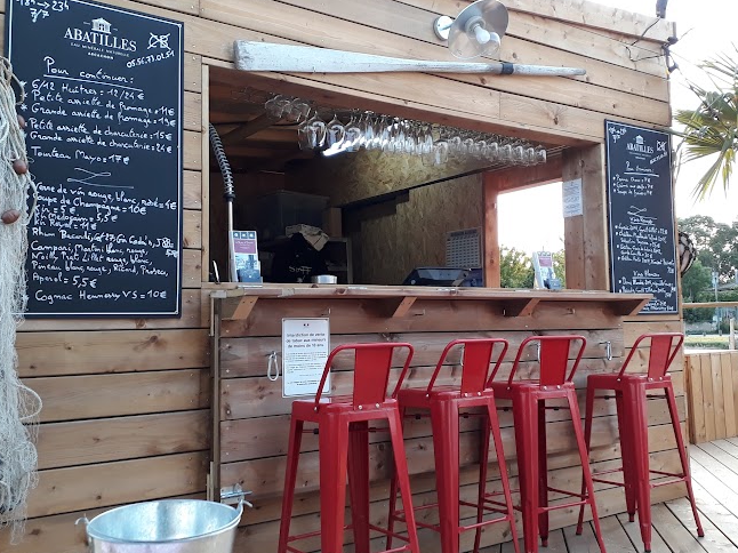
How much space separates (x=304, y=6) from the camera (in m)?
3.10

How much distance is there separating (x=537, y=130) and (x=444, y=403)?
1774 mm

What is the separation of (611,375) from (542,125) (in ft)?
4.42

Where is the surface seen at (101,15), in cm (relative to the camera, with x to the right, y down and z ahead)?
(-95, -93, 262)

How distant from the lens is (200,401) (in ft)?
9.01

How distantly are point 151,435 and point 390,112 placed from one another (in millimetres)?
1778

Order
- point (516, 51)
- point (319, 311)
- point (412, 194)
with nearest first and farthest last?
point (319, 311) → point (516, 51) → point (412, 194)

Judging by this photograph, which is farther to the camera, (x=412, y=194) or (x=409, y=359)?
(x=412, y=194)

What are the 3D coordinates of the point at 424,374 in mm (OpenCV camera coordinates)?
(240, 422, 3190)

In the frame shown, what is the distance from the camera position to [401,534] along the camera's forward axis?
325 centimetres

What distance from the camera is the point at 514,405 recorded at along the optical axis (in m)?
3.10

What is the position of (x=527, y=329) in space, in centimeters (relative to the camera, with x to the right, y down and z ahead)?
(78, 26, 363)

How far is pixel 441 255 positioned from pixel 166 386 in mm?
3298

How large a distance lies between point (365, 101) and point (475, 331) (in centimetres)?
118

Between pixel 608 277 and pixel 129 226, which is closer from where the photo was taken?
pixel 129 226

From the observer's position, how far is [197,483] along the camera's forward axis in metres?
2.72

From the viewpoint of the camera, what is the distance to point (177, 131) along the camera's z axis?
2761 mm

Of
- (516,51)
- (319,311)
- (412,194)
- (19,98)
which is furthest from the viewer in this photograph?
(412,194)

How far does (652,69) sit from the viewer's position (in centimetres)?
444

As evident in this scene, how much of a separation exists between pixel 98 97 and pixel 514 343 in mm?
2124

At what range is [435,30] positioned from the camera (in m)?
3.50

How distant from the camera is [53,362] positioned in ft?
8.12

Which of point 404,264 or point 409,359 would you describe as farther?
point 404,264
